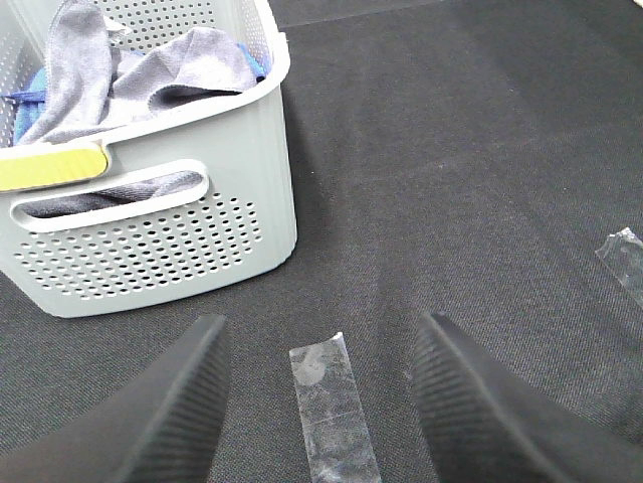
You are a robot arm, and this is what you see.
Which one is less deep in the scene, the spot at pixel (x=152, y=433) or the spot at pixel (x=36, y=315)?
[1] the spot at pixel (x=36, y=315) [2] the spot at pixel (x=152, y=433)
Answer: 2
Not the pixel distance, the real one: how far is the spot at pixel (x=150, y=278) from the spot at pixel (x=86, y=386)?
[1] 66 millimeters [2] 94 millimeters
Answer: 2
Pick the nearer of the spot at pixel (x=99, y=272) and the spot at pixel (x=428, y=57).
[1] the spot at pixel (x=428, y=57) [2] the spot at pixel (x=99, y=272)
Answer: 2
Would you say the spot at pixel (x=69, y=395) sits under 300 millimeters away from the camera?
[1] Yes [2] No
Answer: 2
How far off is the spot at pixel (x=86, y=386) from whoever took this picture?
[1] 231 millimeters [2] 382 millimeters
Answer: 2
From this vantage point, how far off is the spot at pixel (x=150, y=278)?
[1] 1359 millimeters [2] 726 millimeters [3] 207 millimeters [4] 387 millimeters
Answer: 4
